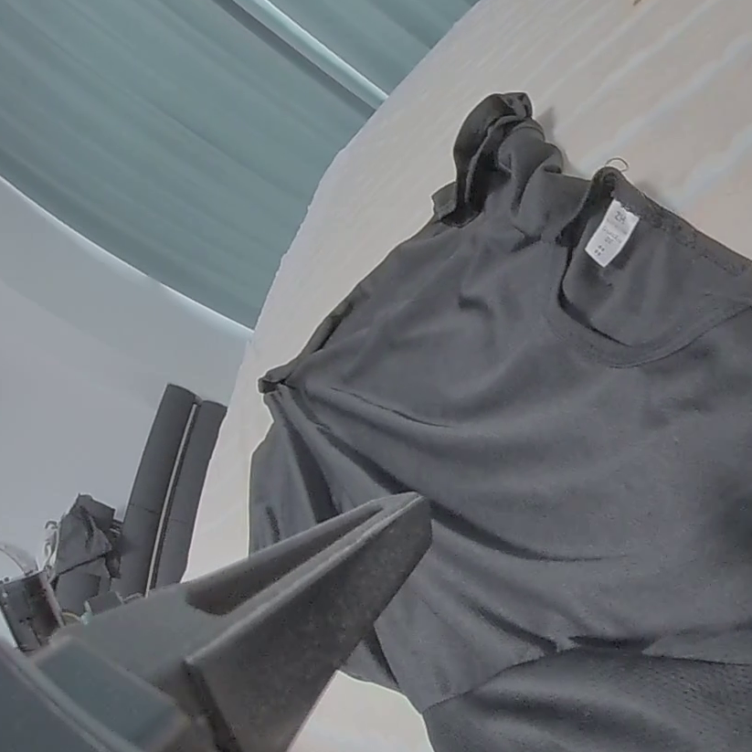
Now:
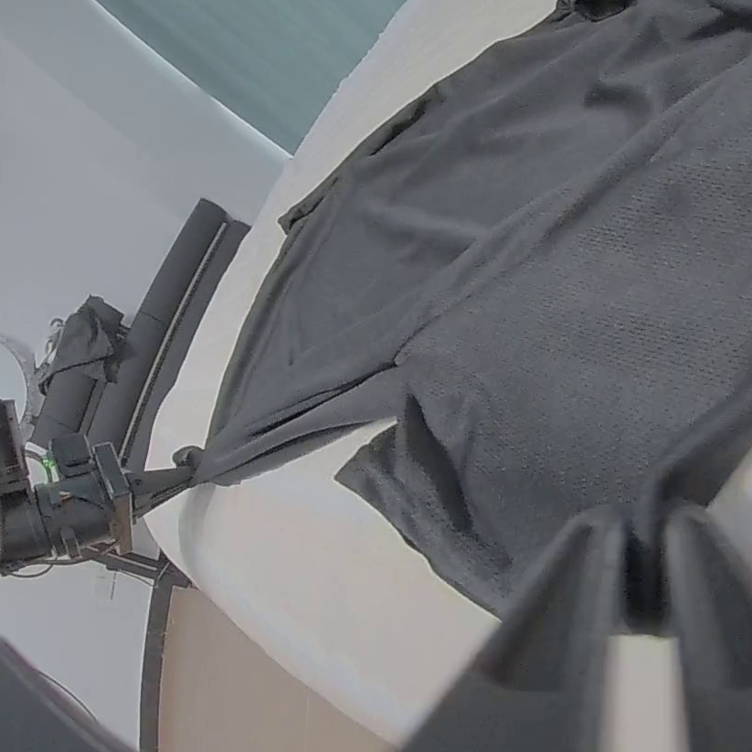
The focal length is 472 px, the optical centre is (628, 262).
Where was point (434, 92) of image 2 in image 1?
[359, 290]
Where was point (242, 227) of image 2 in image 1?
[217, 408]
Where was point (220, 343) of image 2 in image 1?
[225, 525]
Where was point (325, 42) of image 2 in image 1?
[260, 216]
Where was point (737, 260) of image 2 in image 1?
[540, 423]
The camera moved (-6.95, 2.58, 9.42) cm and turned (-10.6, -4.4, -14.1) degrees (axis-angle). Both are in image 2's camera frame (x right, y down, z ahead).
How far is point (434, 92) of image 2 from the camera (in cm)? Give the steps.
Same point in image 1: (359, 290)
Lens distortion: too large to triangulate
Depth by eye ~ 38.7 cm
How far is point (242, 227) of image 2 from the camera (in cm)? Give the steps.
Same point in image 1: (217, 408)
Lens distortion: too large to triangulate
Depth by eye ~ 182.1 cm
